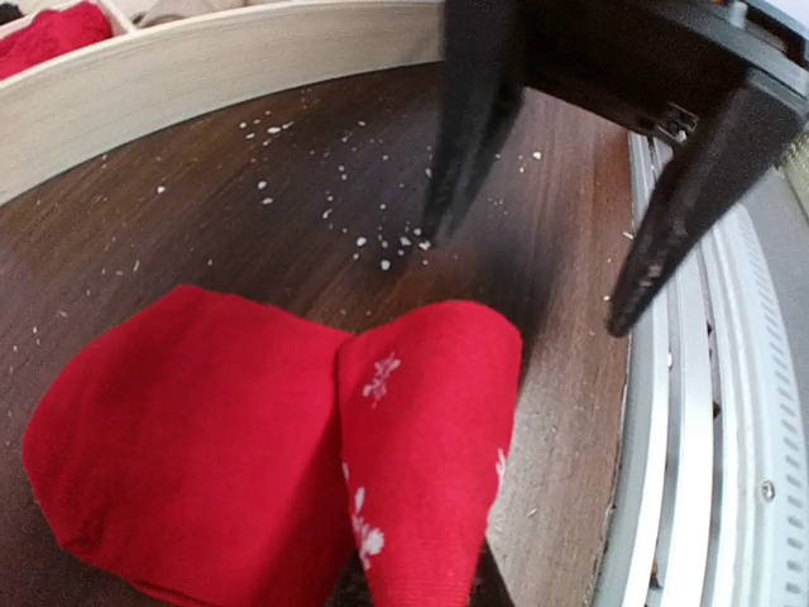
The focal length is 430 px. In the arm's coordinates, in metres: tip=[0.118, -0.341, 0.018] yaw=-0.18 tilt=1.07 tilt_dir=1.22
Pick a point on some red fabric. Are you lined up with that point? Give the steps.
Red fabric: at (186, 449)
Where the gripper would land if lowered straight down: (420, 533)
Gap right in the picture: about -0.058 m
Gap up in the picture: about 0.013 m
Picture right, in the arm's axes = (cos(yaw), sin(yaw)) = (cos(-0.18), sin(-0.18)) = (0.984, -0.179)
Picture up, in the arm's axes = (-sin(yaw), cos(yaw)) = (0.179, 0.984)
Move = gap right * picture right + gap up * picture up = -0.058 * (0.984, -0.179) + 0.013 * (0.179, 0.984) = (-0.055, 0.023) m
Target = tip + move = (0.118, -0.341) + (-0.055, 0.023) = (0.063, -0.318) m
Distance to move = sqrt((-0.055)^2 + 0.023^2) = 0.060 m
Lined up (within 0.02 m)? 0.060 >= 0.02, so no
